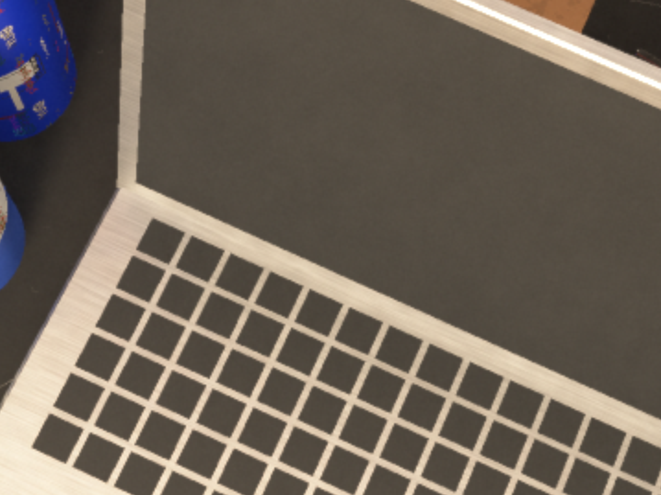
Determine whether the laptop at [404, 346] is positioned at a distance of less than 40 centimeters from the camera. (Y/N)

N

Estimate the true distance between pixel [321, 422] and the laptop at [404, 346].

Approx. 5 centimeters

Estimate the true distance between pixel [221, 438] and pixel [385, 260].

Approx. 10 centimeters

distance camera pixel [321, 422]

Approx. 53 centimeters

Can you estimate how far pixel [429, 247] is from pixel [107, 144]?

Approx. 17 centimeters

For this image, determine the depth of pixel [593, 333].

Approx. 50 centimeters

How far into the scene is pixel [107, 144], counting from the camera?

Approx. 57 centimeters

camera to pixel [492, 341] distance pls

Approx. 53 centimeters

